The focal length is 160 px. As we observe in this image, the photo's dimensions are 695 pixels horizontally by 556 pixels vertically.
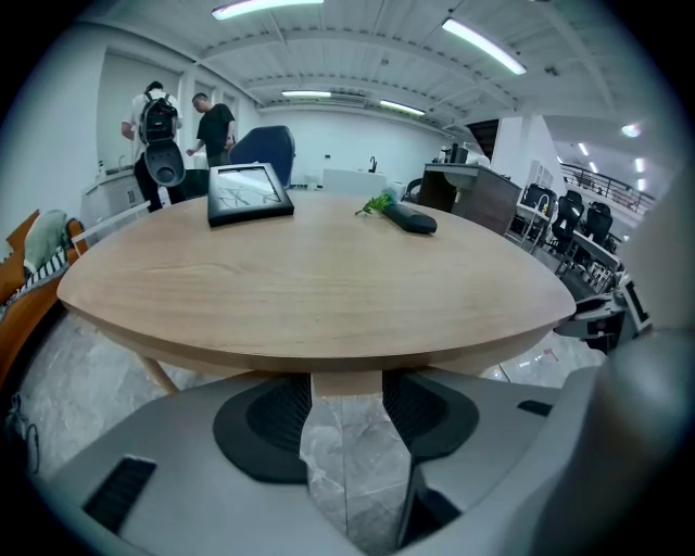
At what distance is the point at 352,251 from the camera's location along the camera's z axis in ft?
0.457

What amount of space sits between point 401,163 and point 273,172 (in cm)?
561.6

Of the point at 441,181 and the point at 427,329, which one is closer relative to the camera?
the point at 427,329

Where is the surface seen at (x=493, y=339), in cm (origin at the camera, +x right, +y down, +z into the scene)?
(8.5, 3.5, 7.2)

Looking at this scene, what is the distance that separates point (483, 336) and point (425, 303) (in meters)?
0.040

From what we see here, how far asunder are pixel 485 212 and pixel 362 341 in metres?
1.351

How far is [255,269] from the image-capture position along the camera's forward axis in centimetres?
10.3

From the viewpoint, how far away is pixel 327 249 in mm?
137

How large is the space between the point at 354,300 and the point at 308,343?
3.5cm

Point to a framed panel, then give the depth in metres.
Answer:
(250, 193), 0.201 metres

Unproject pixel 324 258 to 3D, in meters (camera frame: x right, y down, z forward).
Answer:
(-0.016, -0.015, 0.124)

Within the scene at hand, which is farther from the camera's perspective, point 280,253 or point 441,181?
point 441,181

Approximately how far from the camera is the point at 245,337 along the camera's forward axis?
0.062 metres

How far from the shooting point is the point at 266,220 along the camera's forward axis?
0.189 m

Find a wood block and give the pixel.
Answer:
(345,381)

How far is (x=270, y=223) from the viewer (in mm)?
183

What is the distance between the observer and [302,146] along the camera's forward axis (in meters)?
4.072

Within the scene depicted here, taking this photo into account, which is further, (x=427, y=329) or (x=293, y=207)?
(x=293, y=207)

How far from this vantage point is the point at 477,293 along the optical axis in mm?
107
